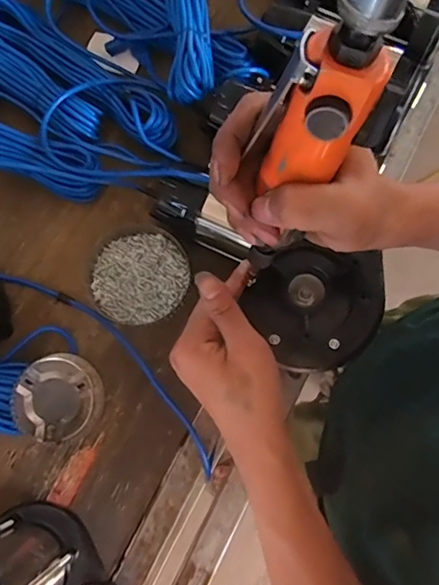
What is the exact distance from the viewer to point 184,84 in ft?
2.04

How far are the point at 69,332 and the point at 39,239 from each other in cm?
14.2

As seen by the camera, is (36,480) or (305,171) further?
(36,480)

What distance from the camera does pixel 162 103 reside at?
0.67 meters

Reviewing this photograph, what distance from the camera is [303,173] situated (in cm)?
24.1

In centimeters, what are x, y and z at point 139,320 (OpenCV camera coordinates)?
(-10.3, 3.5, 62.3)

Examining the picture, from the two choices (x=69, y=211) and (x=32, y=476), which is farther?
(x=69, y=211)

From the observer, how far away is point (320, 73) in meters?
0.19

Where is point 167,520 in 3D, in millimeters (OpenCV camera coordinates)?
(-63, 278, 595)

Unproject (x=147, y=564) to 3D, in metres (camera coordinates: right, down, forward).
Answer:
(-0.086, 0.324, 0.581)

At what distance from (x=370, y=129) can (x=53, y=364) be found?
515 millimetres

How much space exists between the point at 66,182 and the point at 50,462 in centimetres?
36.3

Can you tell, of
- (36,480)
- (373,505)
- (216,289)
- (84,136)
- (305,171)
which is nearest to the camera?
(305,171)

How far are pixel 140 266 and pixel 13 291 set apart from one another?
0.18 m

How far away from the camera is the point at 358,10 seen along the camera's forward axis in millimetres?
170

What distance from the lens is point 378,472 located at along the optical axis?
0.40 m

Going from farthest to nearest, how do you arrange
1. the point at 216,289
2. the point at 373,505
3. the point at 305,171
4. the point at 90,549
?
1. the point at 90,549
2. the point at 373,505
3. the point at 216,289
4. the point at 305,171

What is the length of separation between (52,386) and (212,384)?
13.32 inches

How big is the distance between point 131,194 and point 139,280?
5.16 inches

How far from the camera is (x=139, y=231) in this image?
665mm

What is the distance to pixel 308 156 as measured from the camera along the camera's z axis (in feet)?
0.77

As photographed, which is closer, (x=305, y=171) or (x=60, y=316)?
(x=305, y=171)

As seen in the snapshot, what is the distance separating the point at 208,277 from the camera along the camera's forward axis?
1.135ft
